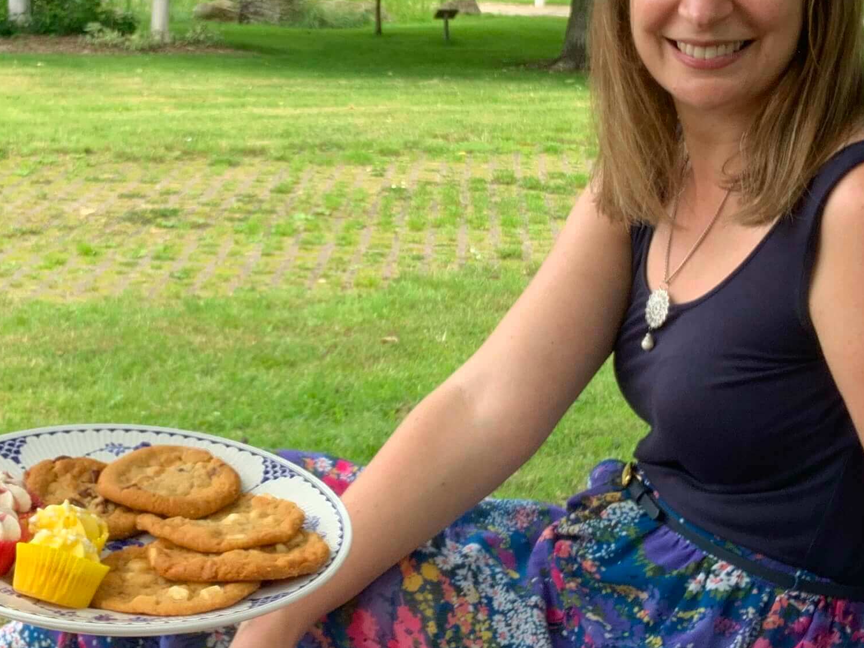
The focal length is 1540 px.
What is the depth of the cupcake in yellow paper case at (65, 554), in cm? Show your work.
Edges: (64, 501), (64, 607)
Real size ≈ 10.5 cm
Apparent size = 607 - 501 = 106 px
Distance from the camera = focal length · real size / apparent size = 1540 · 10.5 / 106 = 152.5 cm
